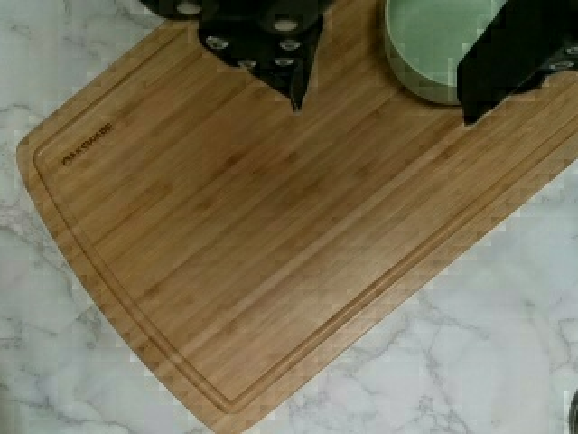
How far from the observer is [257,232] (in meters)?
0.430

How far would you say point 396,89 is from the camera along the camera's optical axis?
0.434 meters

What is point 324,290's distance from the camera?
0.423 meters

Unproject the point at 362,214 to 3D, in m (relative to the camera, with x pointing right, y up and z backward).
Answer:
(0.056, 0.002, -0.427)

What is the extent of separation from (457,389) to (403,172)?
0.549 feet

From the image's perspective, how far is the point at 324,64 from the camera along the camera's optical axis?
0.439m

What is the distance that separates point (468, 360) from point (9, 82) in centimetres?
43.7

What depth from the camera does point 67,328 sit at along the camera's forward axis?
44.7 cm

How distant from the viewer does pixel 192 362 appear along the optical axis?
421 mm

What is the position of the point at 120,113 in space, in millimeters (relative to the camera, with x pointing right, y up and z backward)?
(-138, 85, -452)

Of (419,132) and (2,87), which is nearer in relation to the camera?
(419,132)

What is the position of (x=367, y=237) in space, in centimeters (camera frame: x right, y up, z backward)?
(6.0, -1.6, -42.6)

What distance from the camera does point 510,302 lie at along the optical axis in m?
0.427

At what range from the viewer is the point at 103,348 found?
0.444 meters

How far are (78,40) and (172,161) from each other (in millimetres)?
141

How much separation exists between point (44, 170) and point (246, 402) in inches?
9.66

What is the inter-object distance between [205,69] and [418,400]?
0.306 metres

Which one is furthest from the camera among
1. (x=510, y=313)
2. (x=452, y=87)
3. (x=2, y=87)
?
(x=2, y=87)

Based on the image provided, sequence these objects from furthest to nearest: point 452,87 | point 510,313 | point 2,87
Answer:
point 2,87 > point 510,313 > point 452,87

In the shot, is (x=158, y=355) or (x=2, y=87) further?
(x=2, y=87)

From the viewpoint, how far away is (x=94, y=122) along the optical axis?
0.453m

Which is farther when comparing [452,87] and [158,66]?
[158,66]

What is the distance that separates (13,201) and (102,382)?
0.544ft
